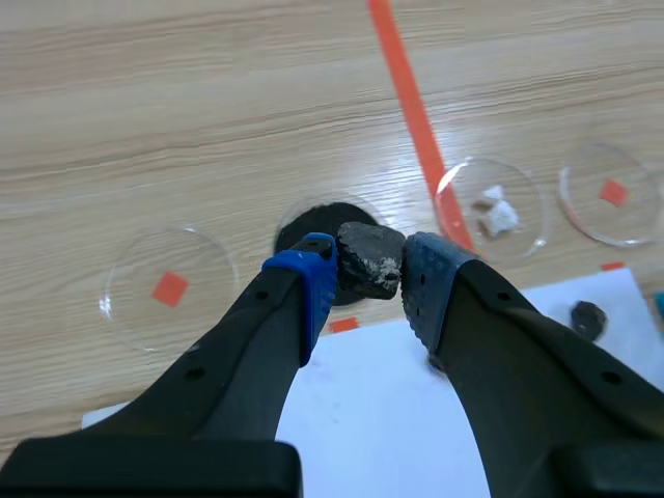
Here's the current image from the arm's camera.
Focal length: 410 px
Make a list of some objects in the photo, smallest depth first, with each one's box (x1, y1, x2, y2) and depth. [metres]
white paper sheet: [277, 270, 664, 498], 0.271 m
clear petri dish: [100, 225, 238, 353], 0.291 m
white stone: [479, 200, 520, 238], 0.311 m
black round disc: [274, 202, 378, 306], 0.314 m
clear petri dish: [272, 192, 385, 306], 0.316 m
white stone: [475, 185, 504, 208], 0.318 m
clear petri dish: [438, 157, 549, 262], 0.336 m
clear petri dish: [559, 142, 662, 248], 0.340 m

